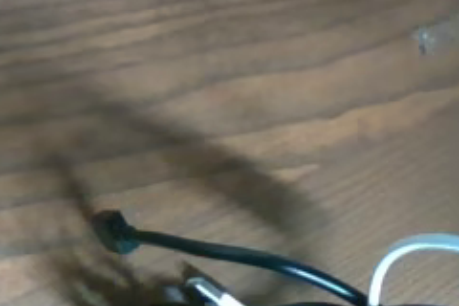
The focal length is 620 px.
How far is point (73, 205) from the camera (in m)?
0.237
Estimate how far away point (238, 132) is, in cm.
27.9
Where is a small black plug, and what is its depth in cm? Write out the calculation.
Position in the image: (113, 230)
Endpoints: (98, 214), (131, 251)
Size in the image = √((131 - 98)² + (251 - 214)²) = 50 px
True size ≈ 1.9 cm
Depth = focal length · true size / size in the image = 620 · 1.9 / 50 = 23.6 cm
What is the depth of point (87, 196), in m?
0.240
